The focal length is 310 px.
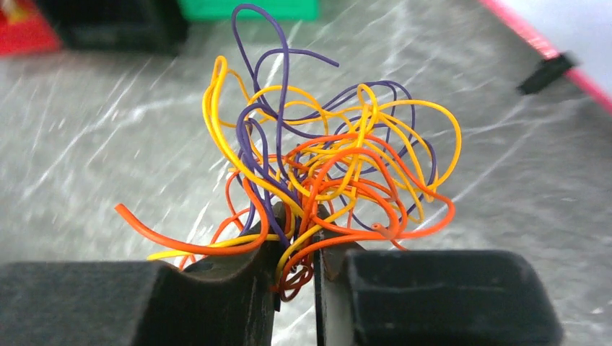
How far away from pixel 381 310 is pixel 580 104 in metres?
0.295

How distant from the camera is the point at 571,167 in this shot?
23.8 cm

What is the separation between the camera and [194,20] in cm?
30.6

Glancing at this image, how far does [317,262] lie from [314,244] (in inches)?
0.52

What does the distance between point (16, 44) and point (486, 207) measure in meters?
0.461

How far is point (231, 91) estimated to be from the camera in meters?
0.296

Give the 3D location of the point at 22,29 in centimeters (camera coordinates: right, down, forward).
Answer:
(-27.4, -13.4, 29.5)

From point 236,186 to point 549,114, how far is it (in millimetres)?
267

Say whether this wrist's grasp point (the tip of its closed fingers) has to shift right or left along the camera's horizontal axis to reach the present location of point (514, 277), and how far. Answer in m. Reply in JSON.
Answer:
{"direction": "right", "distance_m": 0.027}

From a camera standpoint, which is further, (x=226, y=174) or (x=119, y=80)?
(x=119, y=80)

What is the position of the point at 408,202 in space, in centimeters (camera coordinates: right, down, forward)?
(8.0, 2.6, 26.1)

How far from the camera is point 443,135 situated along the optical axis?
0.257 meters

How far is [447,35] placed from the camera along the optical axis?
0.851ft

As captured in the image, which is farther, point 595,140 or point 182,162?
point 182,162

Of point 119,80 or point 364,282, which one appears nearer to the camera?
point 364,282

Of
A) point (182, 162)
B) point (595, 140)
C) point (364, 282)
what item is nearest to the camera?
point (364, 282)

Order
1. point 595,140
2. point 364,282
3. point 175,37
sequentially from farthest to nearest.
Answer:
point 175,37, point 595,140, point 364,282

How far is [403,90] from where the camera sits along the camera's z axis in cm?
26.3

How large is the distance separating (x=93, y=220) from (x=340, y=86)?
0.284m

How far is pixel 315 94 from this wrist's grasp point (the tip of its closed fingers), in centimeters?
15.8

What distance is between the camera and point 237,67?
0.969 ft

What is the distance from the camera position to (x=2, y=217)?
34.5cm

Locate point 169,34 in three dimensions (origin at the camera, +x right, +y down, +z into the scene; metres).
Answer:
(-0.122, -0.118, 0.268)

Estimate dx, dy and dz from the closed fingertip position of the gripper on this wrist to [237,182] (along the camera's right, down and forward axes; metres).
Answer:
(-0.064, -0.009, 0.142)

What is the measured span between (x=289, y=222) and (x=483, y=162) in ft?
0.650

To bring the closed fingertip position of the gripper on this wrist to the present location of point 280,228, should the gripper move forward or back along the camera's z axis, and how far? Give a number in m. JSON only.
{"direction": "back", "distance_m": 0.032}

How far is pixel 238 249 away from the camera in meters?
0.088
